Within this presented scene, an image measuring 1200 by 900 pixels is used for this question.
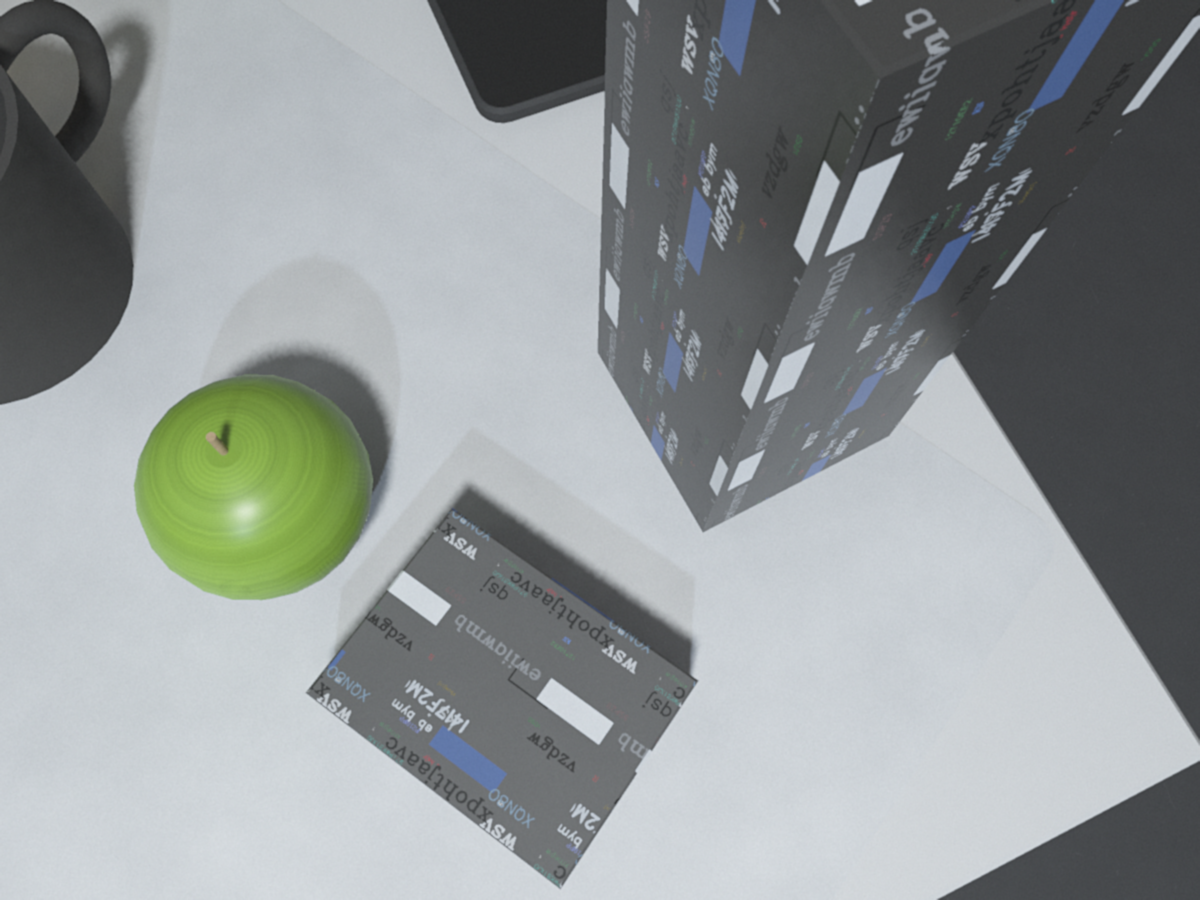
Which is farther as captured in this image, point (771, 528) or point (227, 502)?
point (771, 528)

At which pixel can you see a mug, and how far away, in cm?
[54, 217], 30.3 cm

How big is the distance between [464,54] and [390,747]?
0.248m

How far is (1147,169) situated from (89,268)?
124.1 cm

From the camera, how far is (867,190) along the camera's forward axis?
0.159m

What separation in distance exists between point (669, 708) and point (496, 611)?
0.178 ft

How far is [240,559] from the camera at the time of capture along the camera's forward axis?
0.893 ft

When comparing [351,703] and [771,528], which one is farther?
[771,528]

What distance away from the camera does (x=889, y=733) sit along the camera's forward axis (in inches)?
12.05

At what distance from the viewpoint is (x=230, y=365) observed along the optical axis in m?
0.345

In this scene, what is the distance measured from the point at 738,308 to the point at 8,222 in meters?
0.207

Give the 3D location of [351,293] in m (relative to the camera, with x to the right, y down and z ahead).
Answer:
(-0.085, -0.053, 0.355)

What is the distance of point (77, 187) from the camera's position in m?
0.319

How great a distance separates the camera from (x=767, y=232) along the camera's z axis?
0.598 feet

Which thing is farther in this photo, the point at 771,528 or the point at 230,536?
the point at 771,528

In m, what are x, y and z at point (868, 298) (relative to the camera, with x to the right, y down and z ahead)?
(0.053, -0.030, 0.205)

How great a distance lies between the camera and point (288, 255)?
14.16 inches

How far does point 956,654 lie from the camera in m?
0.315
